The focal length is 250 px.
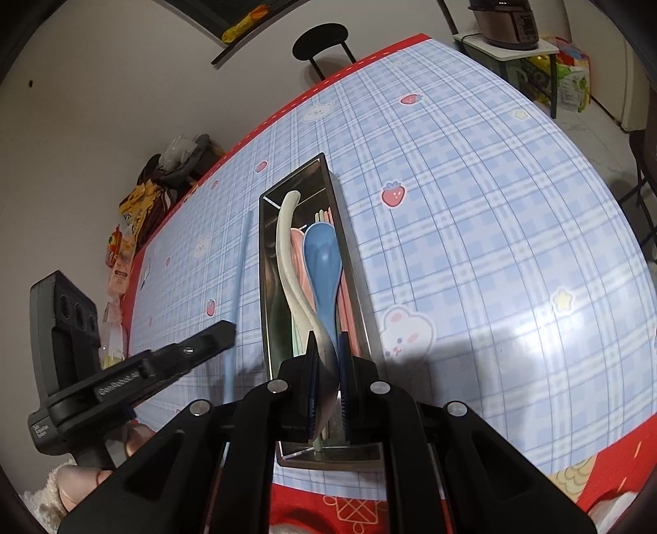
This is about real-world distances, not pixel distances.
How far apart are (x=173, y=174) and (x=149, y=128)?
416 millimetres

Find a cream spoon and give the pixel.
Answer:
(290,263)

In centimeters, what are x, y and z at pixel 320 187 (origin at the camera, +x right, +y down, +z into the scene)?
(-0.8, -10.0, 28.5)

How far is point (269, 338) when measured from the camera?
0.21m

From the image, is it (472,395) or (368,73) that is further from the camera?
(368,73)

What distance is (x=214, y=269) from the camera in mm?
378

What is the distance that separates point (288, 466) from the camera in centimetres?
15.2

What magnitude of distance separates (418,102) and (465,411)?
0.33 metres

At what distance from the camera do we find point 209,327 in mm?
158

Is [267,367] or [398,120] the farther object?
[398,120]

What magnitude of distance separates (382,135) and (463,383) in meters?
0.27

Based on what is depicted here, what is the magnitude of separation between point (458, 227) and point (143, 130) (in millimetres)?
1575

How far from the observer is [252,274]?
0.31 m

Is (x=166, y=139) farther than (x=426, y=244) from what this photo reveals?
Yes

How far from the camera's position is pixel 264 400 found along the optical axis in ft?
0.24

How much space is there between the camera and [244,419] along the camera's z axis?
0.06 meters

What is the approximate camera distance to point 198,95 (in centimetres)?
90.4

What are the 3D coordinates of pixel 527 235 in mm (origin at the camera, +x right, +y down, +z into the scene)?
(152, -29, 145)
